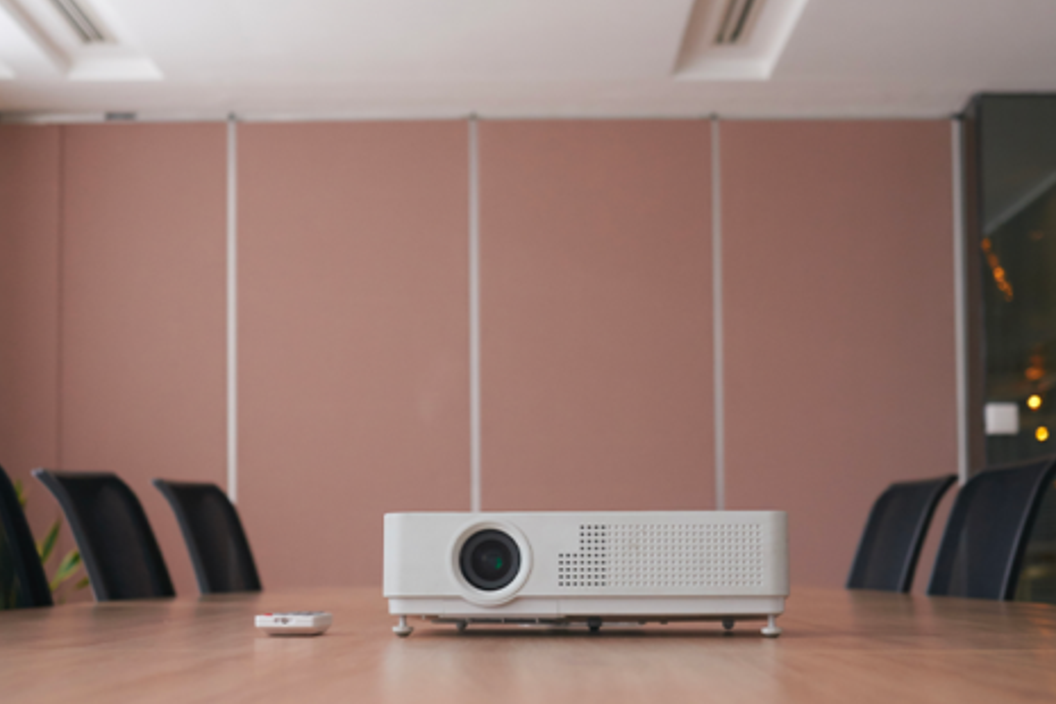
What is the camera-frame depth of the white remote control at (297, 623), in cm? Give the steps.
Edges: (254, 623), (331, 623)
Actual size across the line of sight: about 7.6 cm
Apparent size = 331 - 254 = 77 px
Focal length: about 1140 px
Distance from the camera = focal length * actual size / apparent size = 1140 * 7.6 / 77 = 112.5 cm
